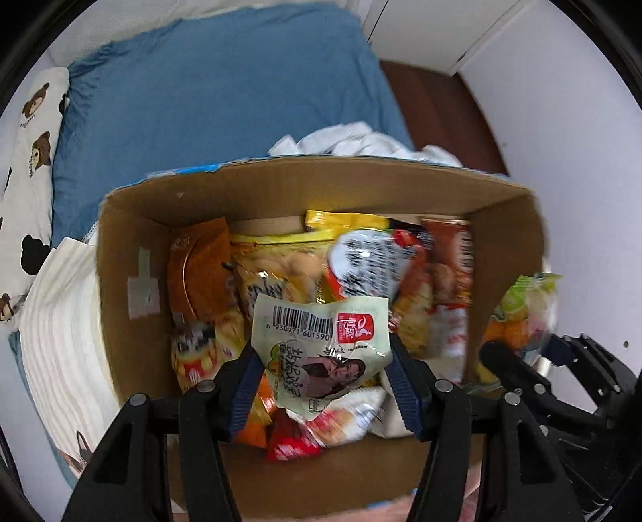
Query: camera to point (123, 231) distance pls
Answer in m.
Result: ~0.119 m
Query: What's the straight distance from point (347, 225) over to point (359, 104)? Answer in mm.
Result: ~636 mm
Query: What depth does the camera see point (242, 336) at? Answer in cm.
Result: ~16.3 cm
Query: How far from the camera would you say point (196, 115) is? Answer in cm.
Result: ~53.1 cm
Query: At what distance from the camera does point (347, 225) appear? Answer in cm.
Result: ~20.3 cm
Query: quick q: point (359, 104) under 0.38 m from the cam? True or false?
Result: false
